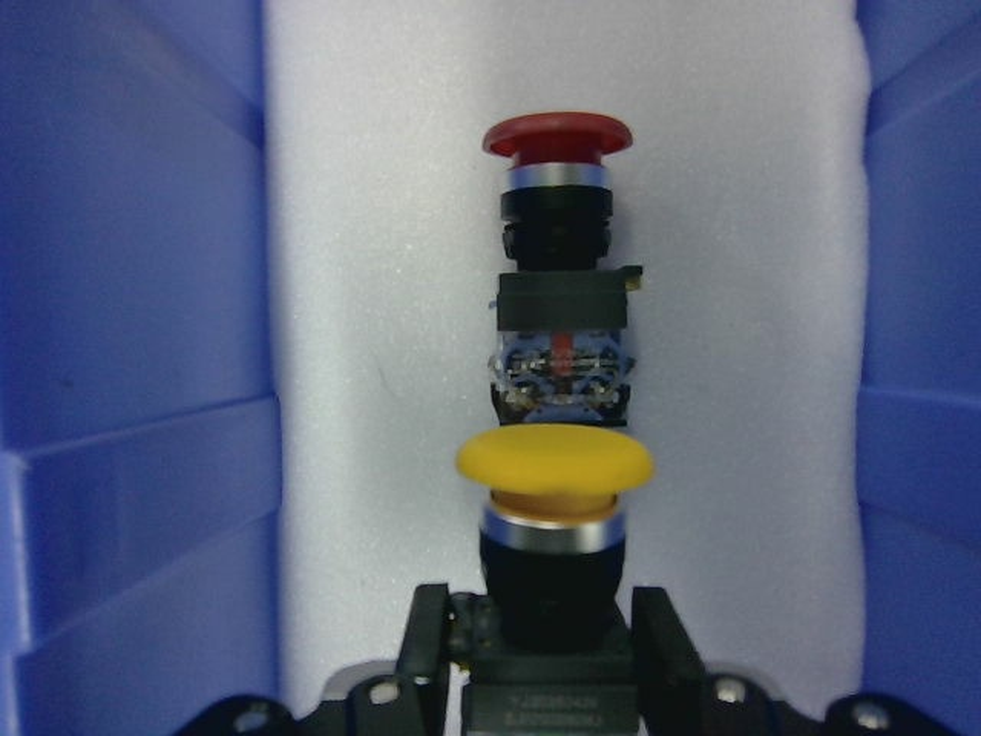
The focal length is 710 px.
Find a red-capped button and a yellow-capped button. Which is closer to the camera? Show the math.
Red-capped button: at (546, 137), depth ≈ 17.3 cm
Yellow-capped button: at (518, 459), depth ≈ 14.6 cm
Depths: 14.6 < 17.3
Closer: yellow-capped button
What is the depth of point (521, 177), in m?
0.176
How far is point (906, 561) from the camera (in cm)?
18.4
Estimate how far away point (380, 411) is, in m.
0.209
